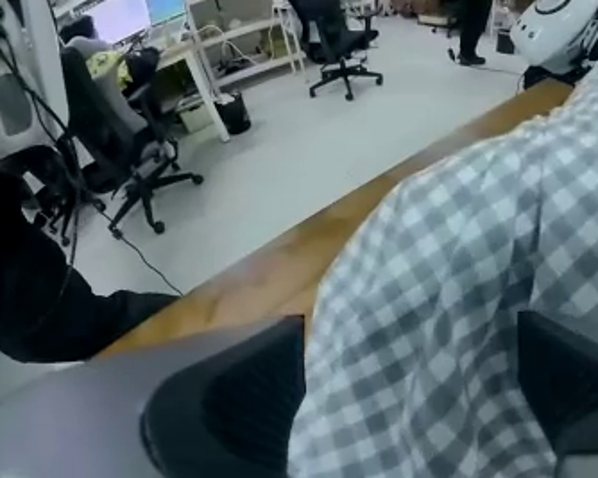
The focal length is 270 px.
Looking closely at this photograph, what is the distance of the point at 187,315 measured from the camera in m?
0.316

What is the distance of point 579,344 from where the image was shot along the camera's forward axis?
0.049 m

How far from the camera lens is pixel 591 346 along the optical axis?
45 millimetres

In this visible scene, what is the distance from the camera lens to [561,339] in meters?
0.053

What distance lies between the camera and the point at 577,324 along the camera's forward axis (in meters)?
0.052

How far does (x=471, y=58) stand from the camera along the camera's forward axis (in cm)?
211.1
